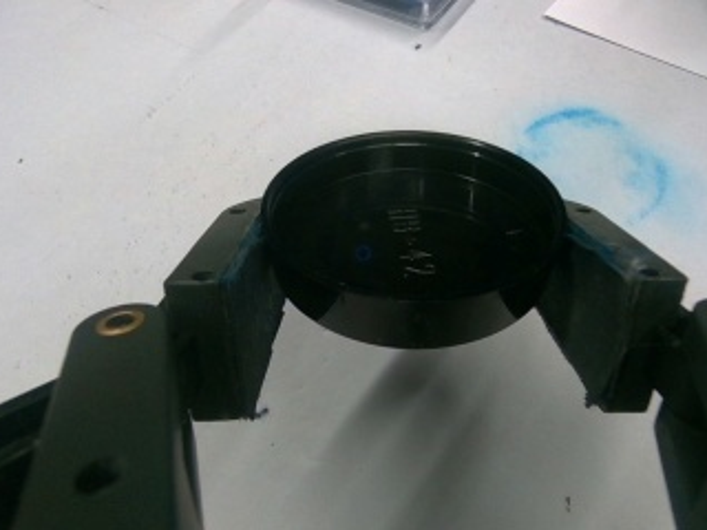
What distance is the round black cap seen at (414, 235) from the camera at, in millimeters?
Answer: around 97 mm
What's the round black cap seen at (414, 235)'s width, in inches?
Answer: around 1.9 in
